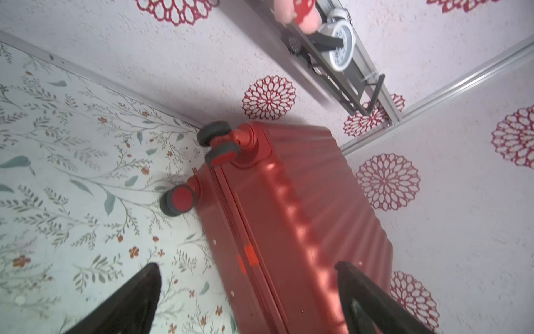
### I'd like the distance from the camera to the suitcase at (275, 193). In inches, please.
about 10.6 inches

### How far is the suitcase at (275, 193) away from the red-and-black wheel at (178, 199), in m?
about 0.192 meters

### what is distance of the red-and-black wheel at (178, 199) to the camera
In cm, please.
about 35.1 centimeters

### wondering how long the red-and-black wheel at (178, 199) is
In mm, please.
about 68 millimeters

